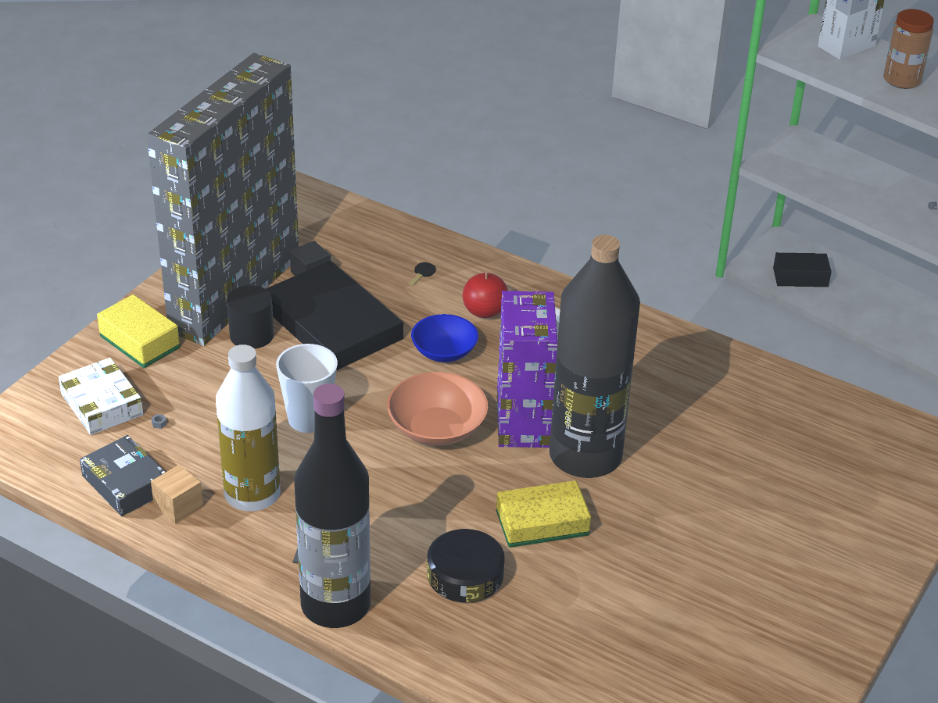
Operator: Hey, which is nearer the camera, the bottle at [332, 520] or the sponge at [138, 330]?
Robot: The bottle.
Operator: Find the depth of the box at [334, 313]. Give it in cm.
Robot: 223 cm.
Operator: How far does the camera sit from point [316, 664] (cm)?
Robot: 287 cm.
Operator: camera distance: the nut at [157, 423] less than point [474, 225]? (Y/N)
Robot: Y.
